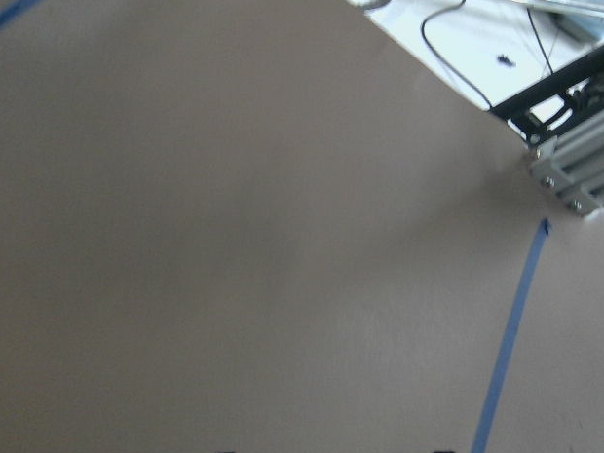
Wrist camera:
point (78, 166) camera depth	0.267m
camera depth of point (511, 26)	0.667m
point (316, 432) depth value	0.260m
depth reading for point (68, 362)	0.231m
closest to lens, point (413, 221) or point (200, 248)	point (200, 248)
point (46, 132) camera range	0.267m
